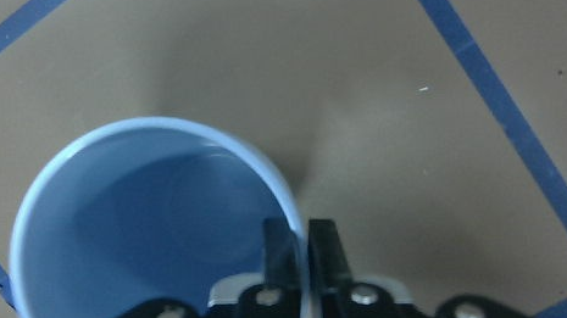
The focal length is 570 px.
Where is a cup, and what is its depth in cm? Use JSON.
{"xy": [150, 208], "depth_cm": 24.2}
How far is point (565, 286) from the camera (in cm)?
24.4
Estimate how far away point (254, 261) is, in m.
0.254
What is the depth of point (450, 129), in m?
0.238
